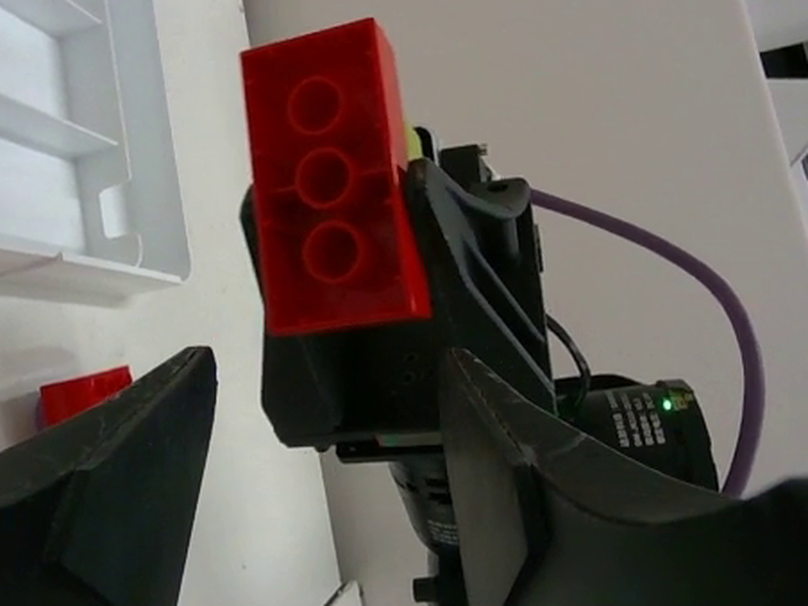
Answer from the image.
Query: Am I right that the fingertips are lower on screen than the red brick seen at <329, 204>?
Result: Yes
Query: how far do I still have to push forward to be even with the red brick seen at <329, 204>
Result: Approximately 0.023 m
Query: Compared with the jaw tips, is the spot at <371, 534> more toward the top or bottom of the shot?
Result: Bottom
